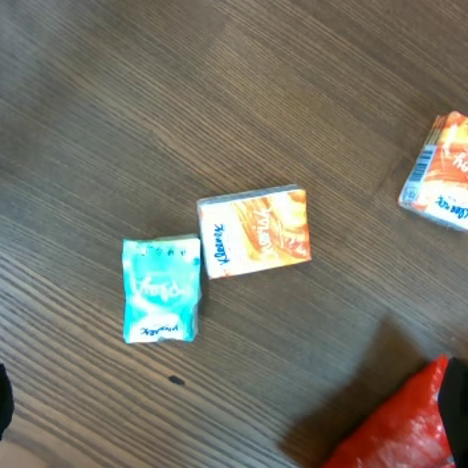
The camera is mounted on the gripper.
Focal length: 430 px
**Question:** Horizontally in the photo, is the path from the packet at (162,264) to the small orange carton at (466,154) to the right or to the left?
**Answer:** right

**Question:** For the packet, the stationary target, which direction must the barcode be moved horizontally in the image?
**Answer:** left

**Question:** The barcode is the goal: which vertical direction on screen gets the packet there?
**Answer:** up

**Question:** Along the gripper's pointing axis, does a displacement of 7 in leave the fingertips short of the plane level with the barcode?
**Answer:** yes

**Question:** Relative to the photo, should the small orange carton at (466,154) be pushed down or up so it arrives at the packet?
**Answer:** down

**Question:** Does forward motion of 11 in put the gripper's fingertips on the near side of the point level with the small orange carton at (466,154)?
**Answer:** no

